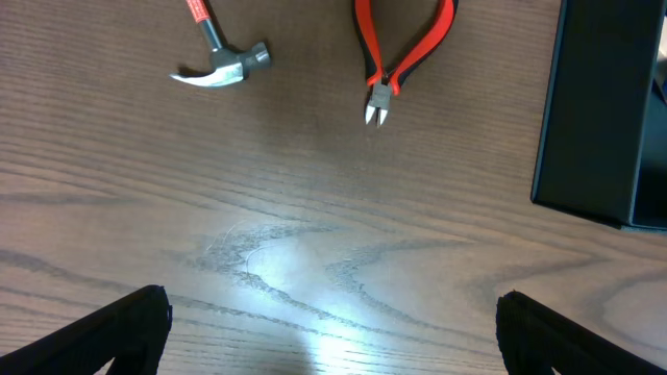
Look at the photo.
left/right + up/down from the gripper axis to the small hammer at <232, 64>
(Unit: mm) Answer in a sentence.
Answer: The gripper should go 68mm left and 48mm up.
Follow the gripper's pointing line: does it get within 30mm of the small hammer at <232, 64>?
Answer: no
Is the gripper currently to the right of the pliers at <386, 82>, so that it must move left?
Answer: no
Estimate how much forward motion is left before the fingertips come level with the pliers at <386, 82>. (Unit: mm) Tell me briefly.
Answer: Roughly 173mm ahead of the tips.
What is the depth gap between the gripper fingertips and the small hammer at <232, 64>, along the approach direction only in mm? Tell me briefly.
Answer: Around 164mm forward.
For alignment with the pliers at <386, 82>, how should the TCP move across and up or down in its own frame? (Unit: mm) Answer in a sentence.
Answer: Move 35mm right and 34mm up.
